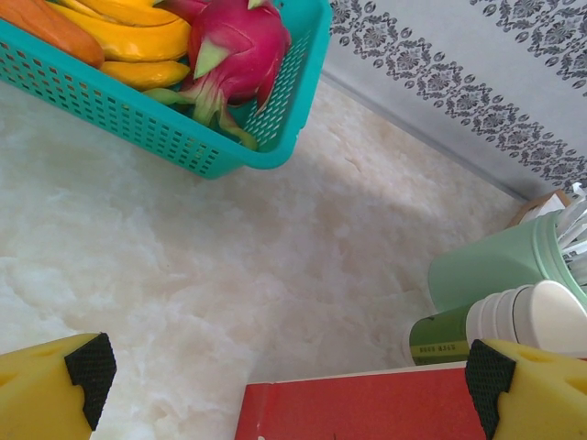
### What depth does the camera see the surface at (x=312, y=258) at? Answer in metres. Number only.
0.390

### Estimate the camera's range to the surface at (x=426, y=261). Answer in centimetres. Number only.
47.4

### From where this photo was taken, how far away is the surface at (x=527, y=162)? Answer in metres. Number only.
0.625

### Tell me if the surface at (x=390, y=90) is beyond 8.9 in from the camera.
Yes.

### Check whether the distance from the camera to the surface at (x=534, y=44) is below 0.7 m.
Yes.

